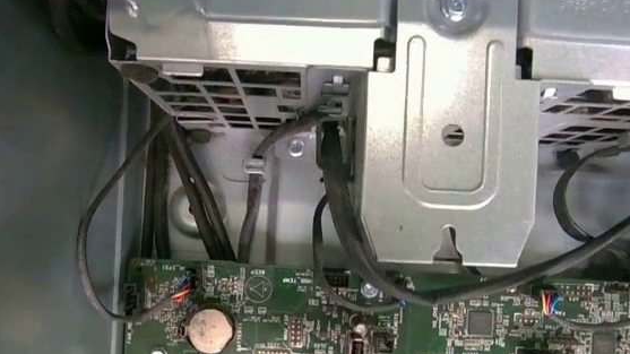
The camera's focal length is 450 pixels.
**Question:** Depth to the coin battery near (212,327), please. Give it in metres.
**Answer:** approx. 0.198 m

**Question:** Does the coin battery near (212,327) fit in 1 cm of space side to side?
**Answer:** no

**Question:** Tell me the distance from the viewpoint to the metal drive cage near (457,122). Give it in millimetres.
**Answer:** approx. 123 mm

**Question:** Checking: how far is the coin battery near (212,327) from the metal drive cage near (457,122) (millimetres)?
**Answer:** approx. 133 mm

